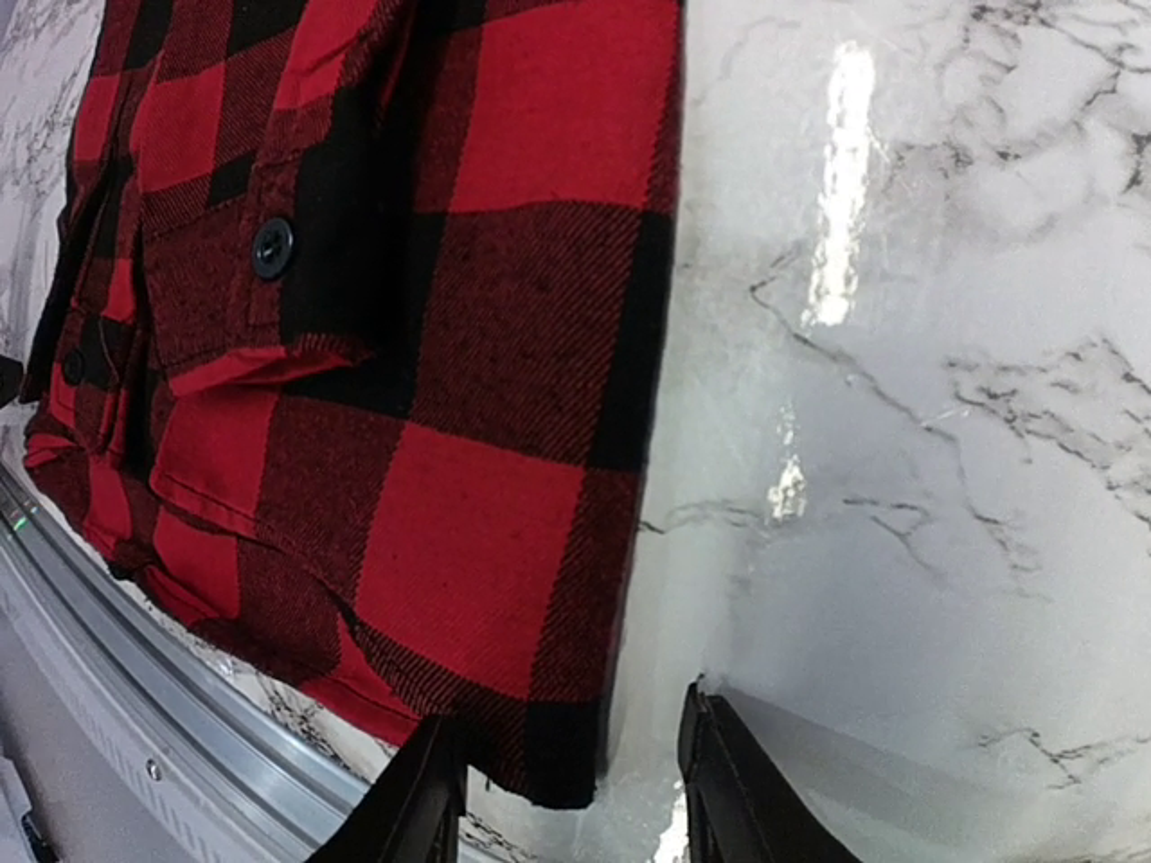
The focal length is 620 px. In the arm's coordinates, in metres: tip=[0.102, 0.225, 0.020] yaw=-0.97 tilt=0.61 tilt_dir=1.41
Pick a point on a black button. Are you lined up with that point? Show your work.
Black button: at (274, 243)
Where the gripper would land if it went straight down: (582, 724)
Offset right in the image ≈ -0.057 m
Offset up in the image ≈ 0.086 m
Image right, in the arm's axes = (cos(yaw), sin(yaw)) = (cos(-0.97), sin(-0.97)) = (0.565, -0.825)
Image up, in the arm's axes = (-sin(yaw), cos(yaw)) = (0.825, 0.565)
Move = offset right · image right + offset up · image up = -0.057 · (0.565, -0.825) + 0.086 · (0.825, 0.565) = (0.039, 0.096) m
Goal = tip + move = (0.102, 0.225) + (0.039, 0.096) = (0.141, 0.321) m
Length of the move = √(0.039² + 0.096²) = 0.104 m
Lined up (within 0.02 m)? 0.104 ≥ 0.02, so no
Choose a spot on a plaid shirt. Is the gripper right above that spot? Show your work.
Plaid shirt: at (346, 358)
Where the gripper would land if it went straight down: (582, 724)
Offset right in the image ≈ -0.044 m
Offset up in the image ≈ 0.064 m
Image right, in the arm's axes = (cos(yaw), sin(yaw)) = (cos(-0.97), sin(-0.97)) = (0.565, -0.825)
Image up, in the arm's axes = (-sin(yaw), cos(yaw)) = (0.825, 0.565)
Move = offset right · image right + offset up · image up = -0.044 · (0.565, -0.825) + 0.064 · (0.825, 0.565) = (0.028, 0.072) m
Goal = tip + move = (0.102, 0.225) + (0.028, 0.072) = (0.130, 0.297) m
Length of the move = √(0.028² + 0.072²) = 0.077 m
Lined up (within 0.02 m)? 0.077 ≥ 0.02, so no
